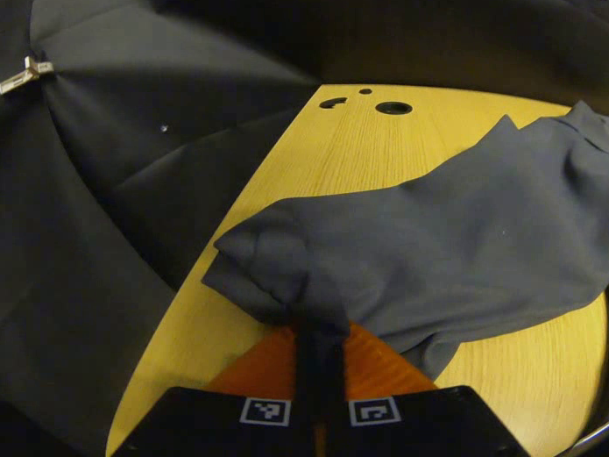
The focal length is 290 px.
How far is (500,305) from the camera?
0.125 metres

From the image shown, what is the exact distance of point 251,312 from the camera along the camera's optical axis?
154mm

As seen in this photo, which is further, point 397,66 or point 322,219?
point 397,66

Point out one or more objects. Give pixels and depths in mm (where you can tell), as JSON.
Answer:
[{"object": "table", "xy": [356, 145], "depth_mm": 291}, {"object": "clip", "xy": [25, 75]}]

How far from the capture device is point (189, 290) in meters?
0.173

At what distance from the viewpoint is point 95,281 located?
0.405 metres

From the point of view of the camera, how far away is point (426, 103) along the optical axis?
361 millimetres

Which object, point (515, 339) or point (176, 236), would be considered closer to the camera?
point (515, 339)

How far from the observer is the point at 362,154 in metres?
0.276

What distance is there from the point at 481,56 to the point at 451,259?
0.437 m

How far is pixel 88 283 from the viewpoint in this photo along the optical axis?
0.391 m

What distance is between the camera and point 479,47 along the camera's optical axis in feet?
0.996

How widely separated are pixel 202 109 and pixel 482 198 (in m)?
0.492

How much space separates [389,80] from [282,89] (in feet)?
0.666

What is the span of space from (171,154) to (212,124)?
0.109 meters

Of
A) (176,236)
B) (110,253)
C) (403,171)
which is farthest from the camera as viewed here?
(176,236)

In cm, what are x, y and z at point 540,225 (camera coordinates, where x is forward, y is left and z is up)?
(15.2, -17.1, -0.3)

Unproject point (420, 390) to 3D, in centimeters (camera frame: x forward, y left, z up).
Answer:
(7.4, -3.8, -6.4)
